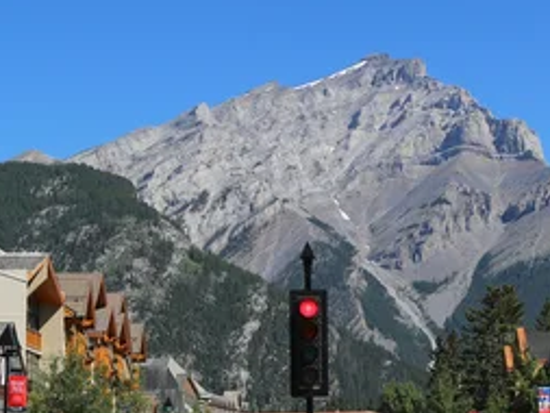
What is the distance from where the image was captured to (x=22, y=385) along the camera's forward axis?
184 ft

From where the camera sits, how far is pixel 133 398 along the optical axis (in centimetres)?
7315

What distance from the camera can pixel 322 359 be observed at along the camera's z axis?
25.1 meters

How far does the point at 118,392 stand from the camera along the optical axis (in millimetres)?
70801

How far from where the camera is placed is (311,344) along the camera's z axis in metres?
25.1

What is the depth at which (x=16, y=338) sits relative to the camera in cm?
6866

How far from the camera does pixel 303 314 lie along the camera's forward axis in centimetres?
2505

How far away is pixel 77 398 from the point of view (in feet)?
194
